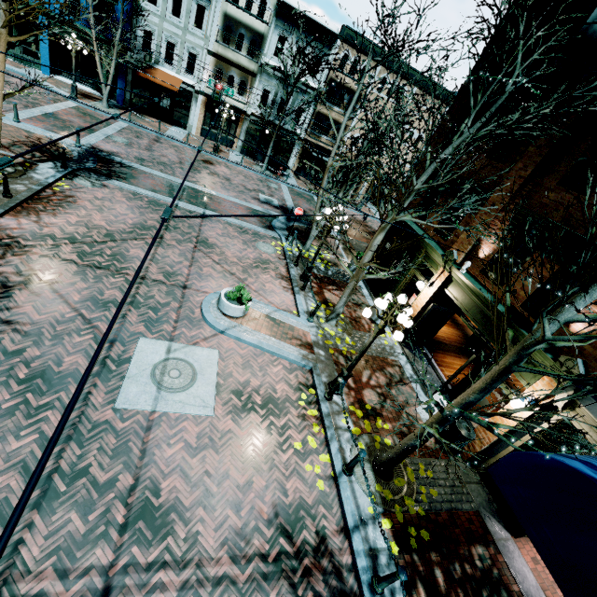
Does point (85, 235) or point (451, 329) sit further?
point (451, 329)

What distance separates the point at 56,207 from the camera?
10.7 metres

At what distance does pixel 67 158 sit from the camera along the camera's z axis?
13906 millimetres

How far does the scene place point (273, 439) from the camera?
7.11 metres

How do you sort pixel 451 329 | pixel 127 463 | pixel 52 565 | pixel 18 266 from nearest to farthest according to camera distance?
pixel 52 565
pixel 127 463
pixel 18 266
pixel 451 329

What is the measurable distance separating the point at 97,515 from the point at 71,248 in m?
7.85

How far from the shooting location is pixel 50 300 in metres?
7.64

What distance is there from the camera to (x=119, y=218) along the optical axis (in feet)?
38.6

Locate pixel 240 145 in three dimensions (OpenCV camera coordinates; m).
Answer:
(-5.38, -14.17, 27.56)

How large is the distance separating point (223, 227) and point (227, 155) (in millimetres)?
13891

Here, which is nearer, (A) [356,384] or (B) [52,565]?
(B) [52,565]

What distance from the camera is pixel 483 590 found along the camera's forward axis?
245 inches

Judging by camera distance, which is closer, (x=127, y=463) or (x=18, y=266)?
(x=127, y=463)

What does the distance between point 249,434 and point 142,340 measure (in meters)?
3.67

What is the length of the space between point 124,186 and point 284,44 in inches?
756

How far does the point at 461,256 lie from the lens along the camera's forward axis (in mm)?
10383

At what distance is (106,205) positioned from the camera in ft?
39.8

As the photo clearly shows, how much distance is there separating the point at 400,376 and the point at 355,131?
25.8 m

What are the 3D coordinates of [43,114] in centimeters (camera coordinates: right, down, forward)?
(-1437, -1038, 1681)

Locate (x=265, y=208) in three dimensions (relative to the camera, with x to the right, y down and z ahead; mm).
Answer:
(-2142, -5824, 19312)

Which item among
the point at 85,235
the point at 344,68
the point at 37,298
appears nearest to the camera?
the point at 37,298

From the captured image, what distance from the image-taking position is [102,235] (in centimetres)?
1052

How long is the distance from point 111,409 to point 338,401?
5.65 metres
